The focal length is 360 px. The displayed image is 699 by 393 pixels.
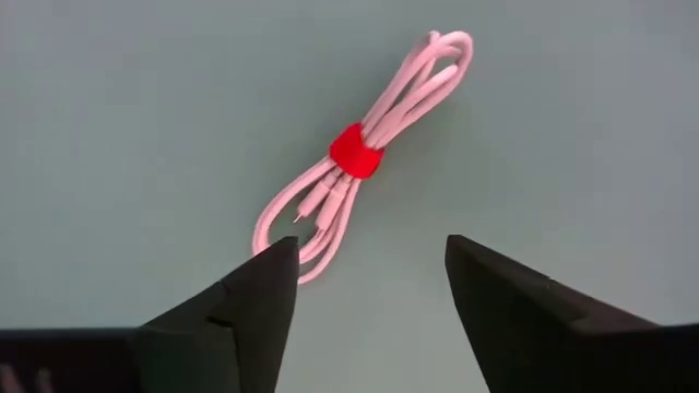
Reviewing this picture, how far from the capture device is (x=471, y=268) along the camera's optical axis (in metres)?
0.090

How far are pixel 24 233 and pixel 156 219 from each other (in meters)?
0.093

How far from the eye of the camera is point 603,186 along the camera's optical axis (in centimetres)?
14.0

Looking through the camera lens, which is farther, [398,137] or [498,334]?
[398,137]

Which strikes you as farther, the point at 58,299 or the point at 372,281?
the point at 58,299

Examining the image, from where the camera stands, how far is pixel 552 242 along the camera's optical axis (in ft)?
0.484

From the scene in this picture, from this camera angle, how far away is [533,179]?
14.5 centimetres

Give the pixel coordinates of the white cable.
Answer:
[355,153]

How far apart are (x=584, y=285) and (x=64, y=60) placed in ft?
0.887

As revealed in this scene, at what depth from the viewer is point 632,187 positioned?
0.452 ft

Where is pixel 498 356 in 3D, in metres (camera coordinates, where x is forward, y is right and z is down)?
(0.079, 0.034, 0.037)

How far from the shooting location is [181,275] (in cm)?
19.4

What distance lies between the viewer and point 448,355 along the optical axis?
0.166 m

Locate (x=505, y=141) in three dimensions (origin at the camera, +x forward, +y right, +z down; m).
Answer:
(0.146, 0.065, -0.022)

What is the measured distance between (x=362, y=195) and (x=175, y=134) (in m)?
0.099

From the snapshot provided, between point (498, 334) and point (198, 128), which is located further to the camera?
point (198, 128)

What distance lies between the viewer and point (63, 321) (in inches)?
8.59

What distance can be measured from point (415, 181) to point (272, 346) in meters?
0.097
